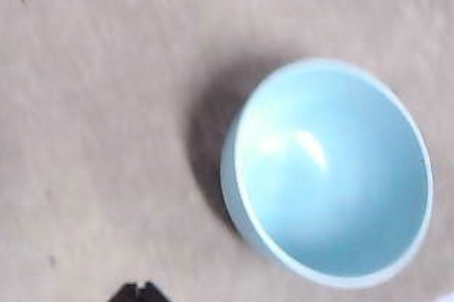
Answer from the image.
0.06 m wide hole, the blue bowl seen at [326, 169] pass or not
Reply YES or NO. NO
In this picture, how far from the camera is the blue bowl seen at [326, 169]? Close to 39.8 cm.
